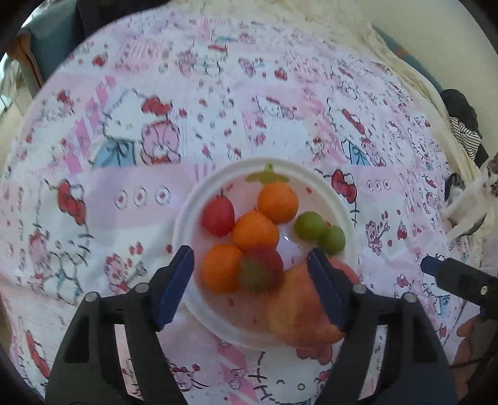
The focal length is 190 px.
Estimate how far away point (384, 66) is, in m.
0.563
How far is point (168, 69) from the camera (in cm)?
22.8
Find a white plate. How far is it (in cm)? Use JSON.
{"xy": [184, 224], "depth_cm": 15.7}
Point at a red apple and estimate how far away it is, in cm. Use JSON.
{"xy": [299, 312], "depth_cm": 11.1}
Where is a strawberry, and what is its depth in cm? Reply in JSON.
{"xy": [260, 268], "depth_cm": 12.4}
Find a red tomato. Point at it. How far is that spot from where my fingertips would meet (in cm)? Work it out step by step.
Where the fingertips would meet: at (249, 250), depth ~ 13.1 cm
Red tomato: at (218, 213), depth ~ 16.7 cm
Ahead = object depth - fingertip depth = 16.7 - 13.1 = 3.6 cm
Right of the fingertips ~ -2.8 cm
Down from the fingertips ~ -2.3 cm
Distance = sqrt(ahead**2 + right**2 + down**2) = sqrt(3.6**2 + (-2.8)**2 + (-2.3)**2) = 5.1 cm
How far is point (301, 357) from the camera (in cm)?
14.8
